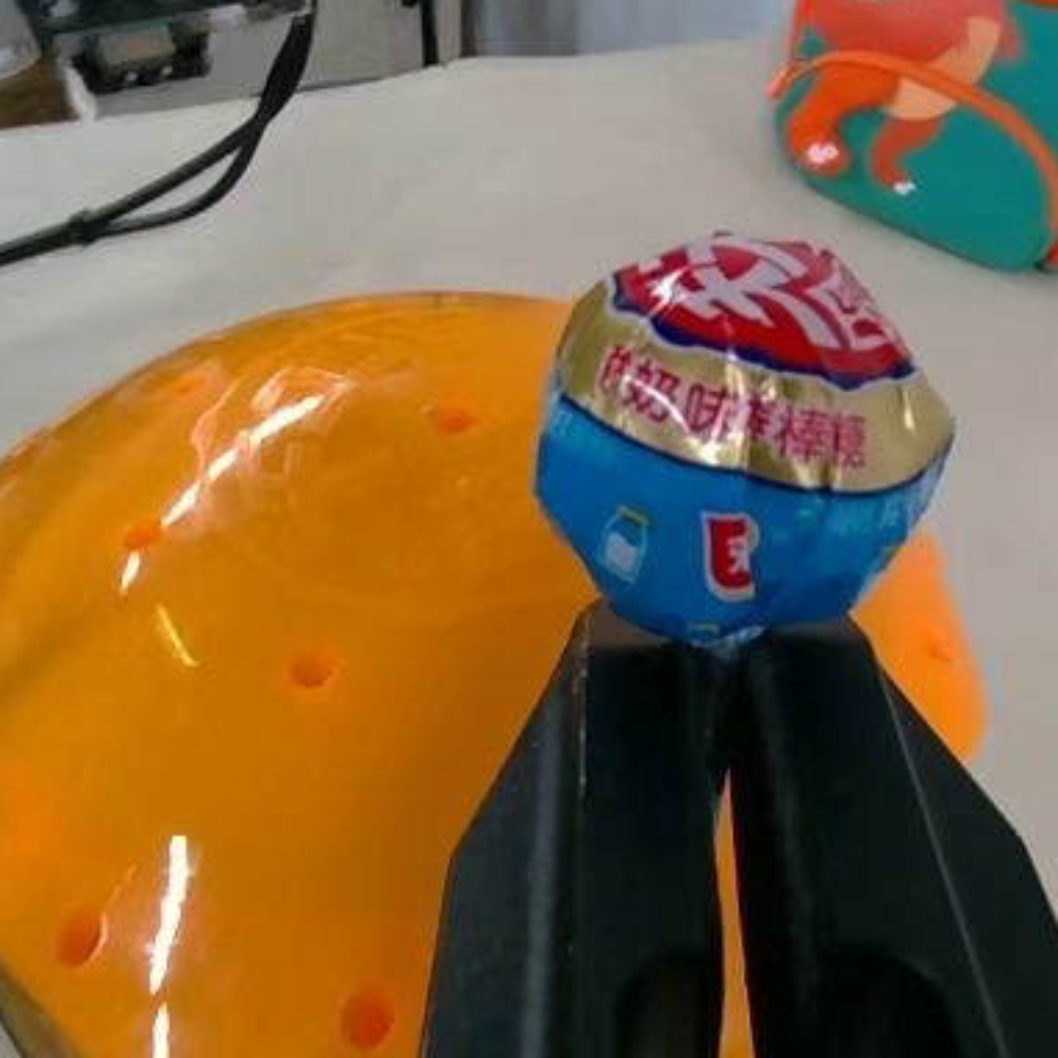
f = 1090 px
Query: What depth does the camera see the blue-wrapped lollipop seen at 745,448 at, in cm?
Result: approximately 7.1 cm
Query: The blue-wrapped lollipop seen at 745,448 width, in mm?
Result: approximately 29 mm
